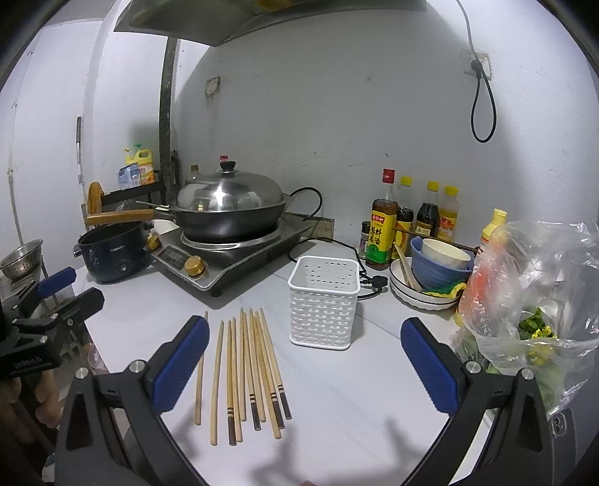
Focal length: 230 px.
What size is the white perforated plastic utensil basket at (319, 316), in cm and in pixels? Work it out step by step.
Actual size ~ 15.2 cm
Edges: (318, 347), (326, 257)
Size in pixels = sqrt((326 - 318)**2 + (347 - 257)**2) = 90 px
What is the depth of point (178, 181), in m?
1.068
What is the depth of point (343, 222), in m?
0.736
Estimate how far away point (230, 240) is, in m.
0.508
